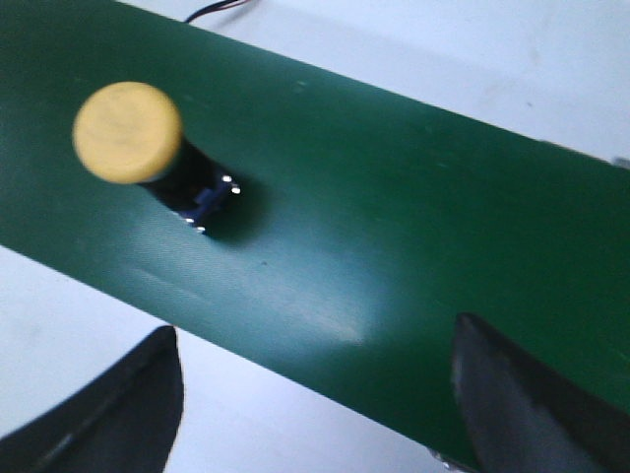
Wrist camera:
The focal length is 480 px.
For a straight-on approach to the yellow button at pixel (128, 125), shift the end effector 6.4 cm to the left and 4.5 cm up.
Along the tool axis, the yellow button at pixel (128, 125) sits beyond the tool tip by 6.5 cm.
